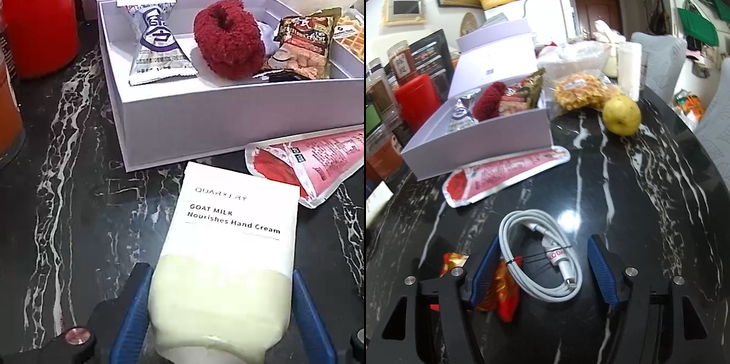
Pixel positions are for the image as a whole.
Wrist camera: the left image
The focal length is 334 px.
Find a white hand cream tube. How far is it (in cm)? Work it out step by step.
Position in the image: (228, 269)
Edge pixels: (152, 279), (290, 306)
Apparent size = √((290 − 152)² + (306 − 279)²) = 141 px
True size ≈ 4.8 cm
Distance = focal length × true size / apparent size = 334 × 4.8 / 141 = 11.4 cm
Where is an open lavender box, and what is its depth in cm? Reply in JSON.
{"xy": [238, 111], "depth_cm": 23.1}
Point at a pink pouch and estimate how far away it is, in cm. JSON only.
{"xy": [317, 160], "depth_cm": 24.7}
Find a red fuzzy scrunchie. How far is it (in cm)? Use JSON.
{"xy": [230, 41], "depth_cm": 28.8}
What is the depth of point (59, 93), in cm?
29.3
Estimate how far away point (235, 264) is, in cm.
11.5
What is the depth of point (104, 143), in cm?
25.1
